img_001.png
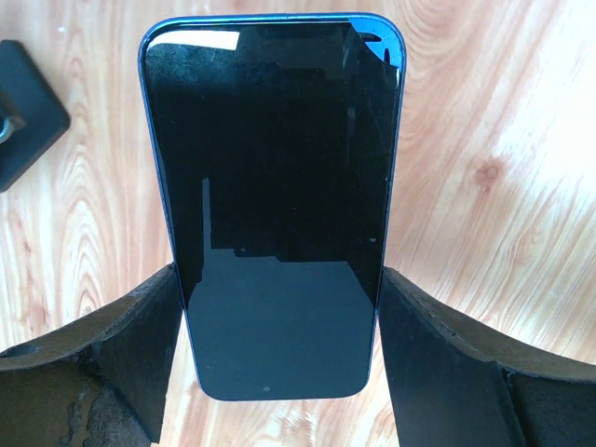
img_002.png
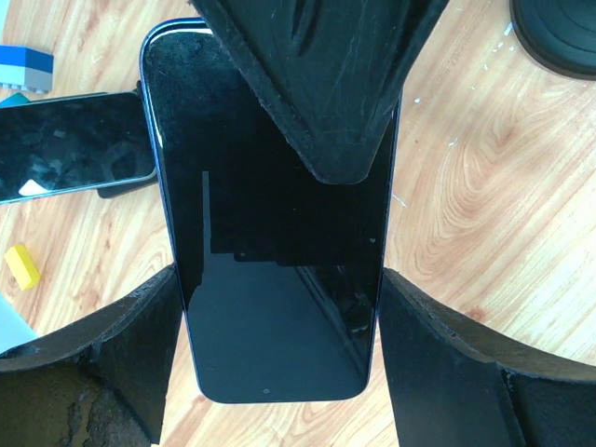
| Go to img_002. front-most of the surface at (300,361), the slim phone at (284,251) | The slim phone at (284,251) |
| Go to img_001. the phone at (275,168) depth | 11.8 centimetres |
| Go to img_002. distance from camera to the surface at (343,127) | 8.6 centimetres |
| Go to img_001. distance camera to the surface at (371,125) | 11.4 centimetres |
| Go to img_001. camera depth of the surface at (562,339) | 22.9 centimetres |
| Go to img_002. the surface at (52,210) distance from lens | 46.0 centimetres |
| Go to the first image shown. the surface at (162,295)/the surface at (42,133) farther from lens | The surface at (42,133) |
